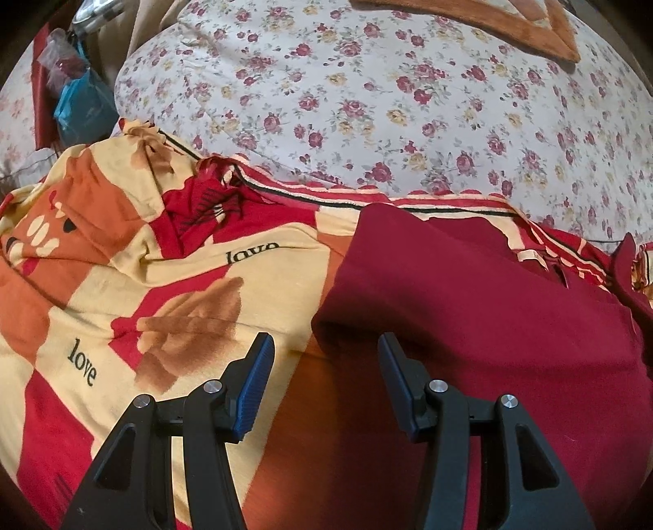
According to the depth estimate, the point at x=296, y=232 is 26 cm from the camera.
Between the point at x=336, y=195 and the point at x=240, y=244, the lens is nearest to the point at x=240, y=244.
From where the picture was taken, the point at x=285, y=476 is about 10 cm away.
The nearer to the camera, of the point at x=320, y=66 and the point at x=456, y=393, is the point at x=456, y=393.
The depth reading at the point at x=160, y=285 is 22 cm.
